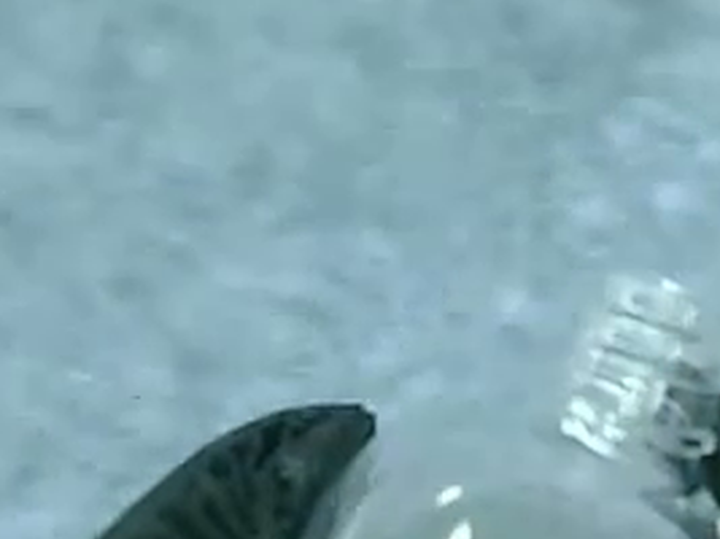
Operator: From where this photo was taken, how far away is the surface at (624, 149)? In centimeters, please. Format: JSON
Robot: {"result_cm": 13.2}
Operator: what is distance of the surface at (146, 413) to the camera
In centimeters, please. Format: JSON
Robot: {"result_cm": 14.8}
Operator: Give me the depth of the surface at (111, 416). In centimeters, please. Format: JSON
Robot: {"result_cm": 14.8}
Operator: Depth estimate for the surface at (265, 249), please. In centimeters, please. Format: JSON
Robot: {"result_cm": 13.9}
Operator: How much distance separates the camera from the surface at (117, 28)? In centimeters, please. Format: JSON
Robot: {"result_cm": 13.1}
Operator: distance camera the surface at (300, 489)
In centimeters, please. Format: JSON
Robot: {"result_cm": 10.8}
